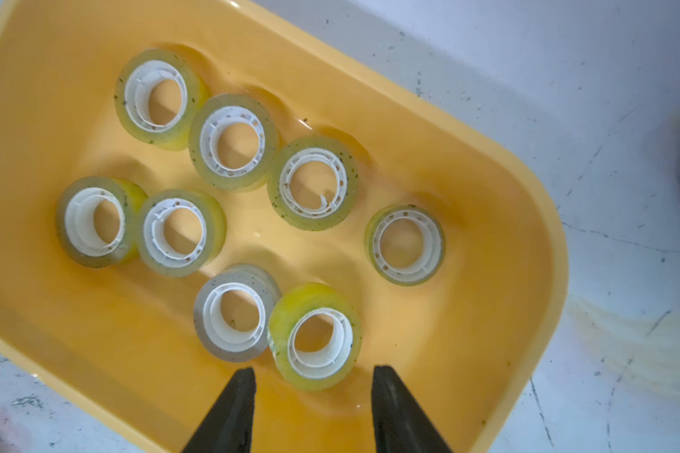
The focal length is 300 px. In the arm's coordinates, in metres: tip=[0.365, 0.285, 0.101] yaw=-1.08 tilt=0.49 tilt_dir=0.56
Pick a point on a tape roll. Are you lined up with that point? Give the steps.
Tape roll: at (90, 251)
Going straight down, the gripper lands at: (316, 311)
Error right in the picture ≈ -0.128 m
Error up in the picture ≈ 0.031 m
Picture right, in the arm's axes = (cos(yaw), sin(yaw)) = (cos(-1.08), sin(-1.08)) = (0.471, -0.882)
Picture up, in the arm's axes = (-sin(yaw), cos(yaw)) = (0.882, 0.471)
Move = error right * picture right + error up * picture up = -0.128 * (0.471, -0.882) + 0.031 * (0.882, 0.471) = (-0.033, 0.127) m
Target = tip + move = (0.365, 0.285) + (-0.033, 0.127) = (0.332, 0.412) m
Distance to move = sqrt((-0.033)^2 + 0.127^2) = 0.131 m
Lined up (within 0.02 m)? 0.131 >= 0.02, so no
